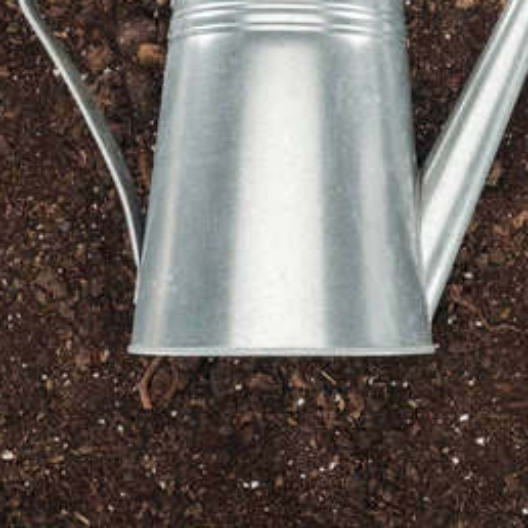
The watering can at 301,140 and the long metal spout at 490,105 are 0.11 metres apart.
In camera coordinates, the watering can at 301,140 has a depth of 1.09 metres.
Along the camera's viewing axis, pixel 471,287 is 1.27 metres out.
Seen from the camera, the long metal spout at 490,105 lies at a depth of 1.15 metres.
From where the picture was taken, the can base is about 1.09 metres away.
